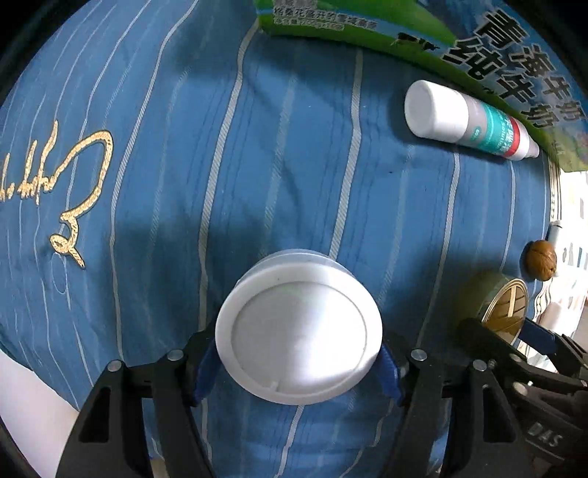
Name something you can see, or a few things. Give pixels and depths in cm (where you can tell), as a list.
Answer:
- white lidded jar (298,327): 7.5 cm
- can (504,305)
- blue striped cloth (257,165): 9.2 cm

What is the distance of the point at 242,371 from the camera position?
0.07 meters

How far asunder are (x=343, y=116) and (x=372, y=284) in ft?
0.27

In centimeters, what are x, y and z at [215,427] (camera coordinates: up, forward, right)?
(-12.3, 11.0, -5.4)

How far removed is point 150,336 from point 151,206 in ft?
0.23

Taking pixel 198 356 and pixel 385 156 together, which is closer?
pixel 198 356

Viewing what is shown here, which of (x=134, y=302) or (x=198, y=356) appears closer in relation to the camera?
(x=198, y=356)

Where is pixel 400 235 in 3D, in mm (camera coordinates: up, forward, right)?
(5, 100, 50)

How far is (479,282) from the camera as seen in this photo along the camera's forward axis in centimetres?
10.2

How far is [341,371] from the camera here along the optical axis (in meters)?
0.08

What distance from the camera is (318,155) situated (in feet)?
0.30

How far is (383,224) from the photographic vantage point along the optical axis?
3.90 inches

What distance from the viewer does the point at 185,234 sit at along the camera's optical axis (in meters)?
0.10

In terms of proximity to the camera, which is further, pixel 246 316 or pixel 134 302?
pixel 134 302

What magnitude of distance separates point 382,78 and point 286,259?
0.347 ft

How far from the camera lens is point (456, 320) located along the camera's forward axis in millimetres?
108

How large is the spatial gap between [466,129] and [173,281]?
0.16m

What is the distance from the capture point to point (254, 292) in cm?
7.3
